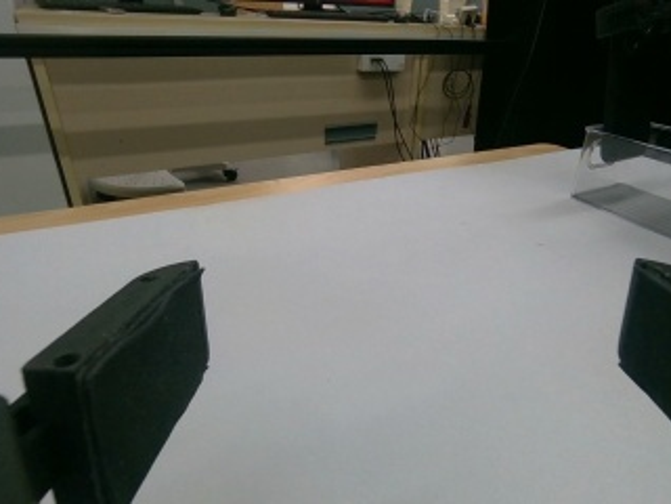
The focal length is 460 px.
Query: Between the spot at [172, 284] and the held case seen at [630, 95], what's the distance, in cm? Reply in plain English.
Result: About 48.5 cm, straight-line.
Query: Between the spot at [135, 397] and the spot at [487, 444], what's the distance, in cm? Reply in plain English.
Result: About 17.2 cm, straight-line.
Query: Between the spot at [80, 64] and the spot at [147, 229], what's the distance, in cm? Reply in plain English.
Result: About 108.9 cm, straight-line.
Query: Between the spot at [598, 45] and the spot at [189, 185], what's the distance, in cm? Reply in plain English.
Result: About 166.7 cm, straight-line.
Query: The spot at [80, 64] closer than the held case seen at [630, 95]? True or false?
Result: false
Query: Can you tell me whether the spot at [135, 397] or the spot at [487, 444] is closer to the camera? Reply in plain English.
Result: The spot at [135, 397], it seems.
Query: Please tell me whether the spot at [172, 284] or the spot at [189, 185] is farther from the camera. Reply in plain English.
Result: The spot at [189, 185] is deeper.
